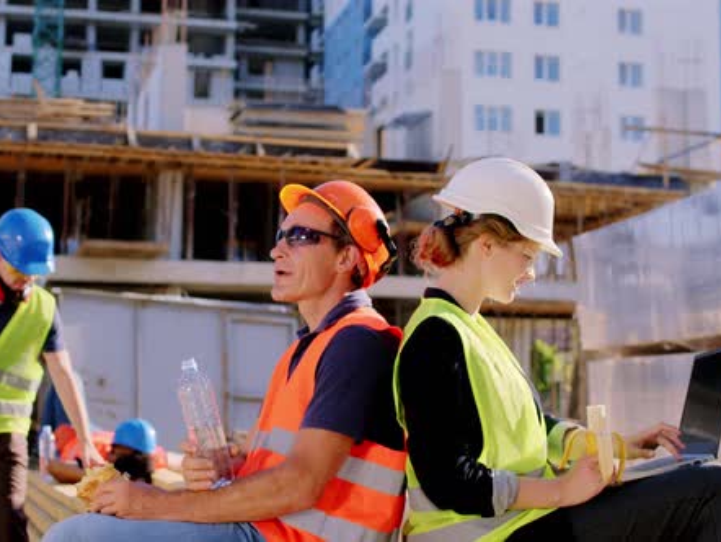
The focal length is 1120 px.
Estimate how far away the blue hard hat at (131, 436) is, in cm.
762.1
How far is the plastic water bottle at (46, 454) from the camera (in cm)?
787.1
